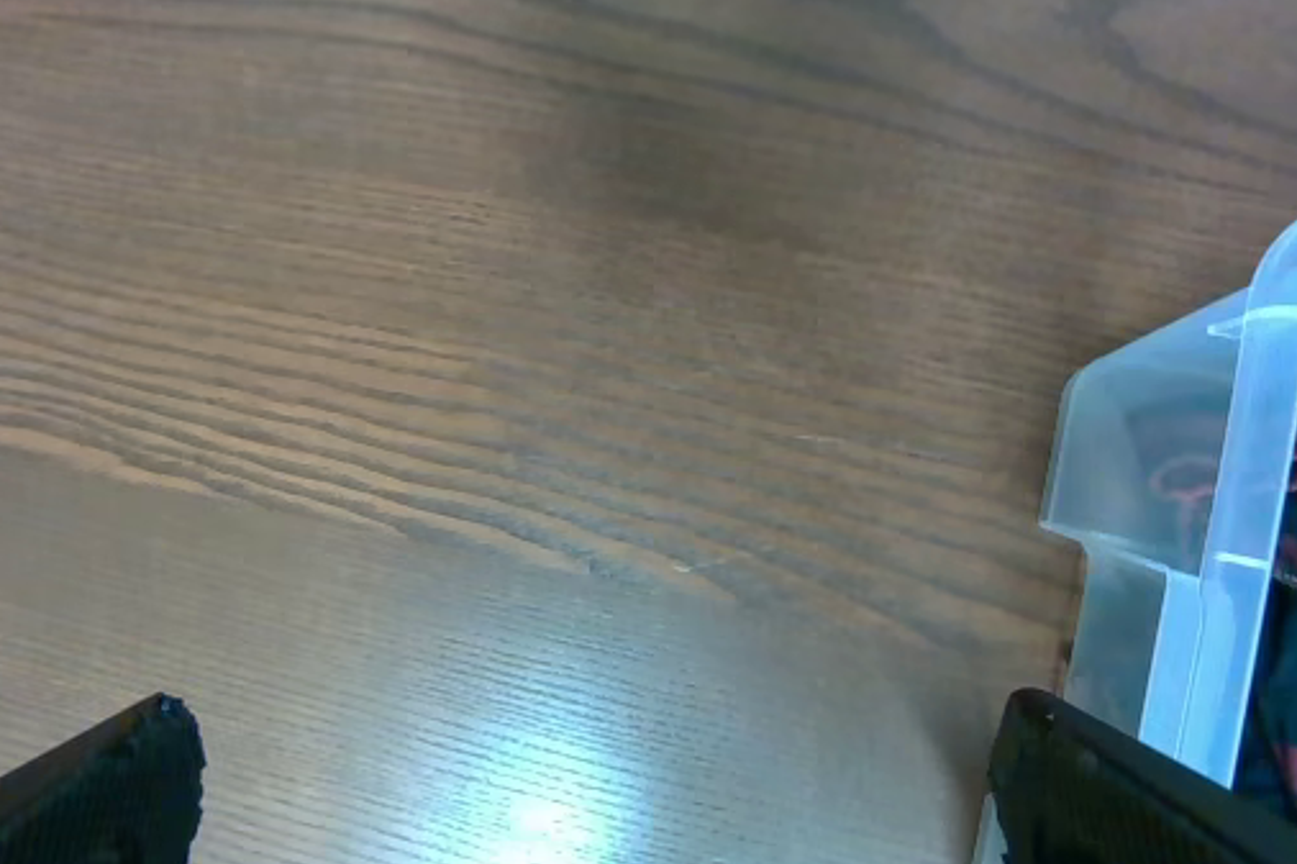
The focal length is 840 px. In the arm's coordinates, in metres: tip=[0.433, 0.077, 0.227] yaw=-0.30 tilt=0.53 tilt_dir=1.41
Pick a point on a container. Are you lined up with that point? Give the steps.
Container: at (1177, 385)
Where the gripper would land: (620, 567)
Gap right in the image: about 0.162 m
Gap up in the image: about 0.061 m
Image right, in the arm's axes = (cos(yaw), sin(yaw)) = (cos(-0.30), sin(-0.30)) = (0.955, -0.296)
Image up, in the arm's axes = (-sin(yaw), cos(yaw)) = (0.296, 0.955)
Move = gap right * image right + gap up * image up = 0.162 * (0.955, -0.296) + 0.061 * (0.296, 0.955) = (0.173, 0.010) m
New position = tip + move = (0.433, 0.077) + (0.173, 0.010) = (0.606, 0.087) m
Distance to move = sqrt(0.173^2 + 0.010^2) = 0.173 m
Lined up (within 0.02 m)? 0.173 >= 0.02, so no
